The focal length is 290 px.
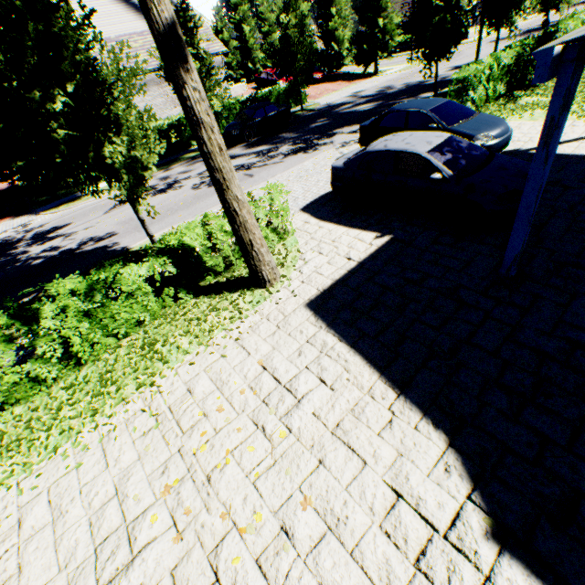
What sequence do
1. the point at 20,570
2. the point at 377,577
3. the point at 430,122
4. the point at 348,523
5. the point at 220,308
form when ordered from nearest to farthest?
the point at 377,577 < the point at 348,523 < the point at 20,570 < the point at 220,308 < the point at 430,122

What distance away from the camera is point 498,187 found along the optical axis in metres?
5.78

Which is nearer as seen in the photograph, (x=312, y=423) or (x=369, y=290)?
(x=312, y=423)

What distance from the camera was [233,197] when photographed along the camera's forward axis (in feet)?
17.6

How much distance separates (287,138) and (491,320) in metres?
16.2

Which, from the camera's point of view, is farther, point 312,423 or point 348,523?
point 312,423

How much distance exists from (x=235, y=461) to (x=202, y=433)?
69 centimetres

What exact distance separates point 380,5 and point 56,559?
40.2 metres

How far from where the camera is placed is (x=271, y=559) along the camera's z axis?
299 cm

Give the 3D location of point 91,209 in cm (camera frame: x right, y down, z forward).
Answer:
(-997, -411, 1453)

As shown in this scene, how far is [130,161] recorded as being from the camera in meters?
6.93

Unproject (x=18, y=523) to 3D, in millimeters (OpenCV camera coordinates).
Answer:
(-3555, 2998, 3799)

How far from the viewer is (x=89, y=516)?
368cm

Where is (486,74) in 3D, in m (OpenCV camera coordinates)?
(8.06, -9.04, 12.13)

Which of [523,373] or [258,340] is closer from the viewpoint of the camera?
[523,373]

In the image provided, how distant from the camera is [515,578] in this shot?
255 cm

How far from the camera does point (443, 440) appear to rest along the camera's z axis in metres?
3.48

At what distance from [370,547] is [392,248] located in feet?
17.7

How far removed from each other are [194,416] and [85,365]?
3046 mm

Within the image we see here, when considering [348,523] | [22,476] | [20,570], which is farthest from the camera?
[22,476]

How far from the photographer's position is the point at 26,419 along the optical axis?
512 cm

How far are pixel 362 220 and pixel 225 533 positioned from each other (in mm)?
7085

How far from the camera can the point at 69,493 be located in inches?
156
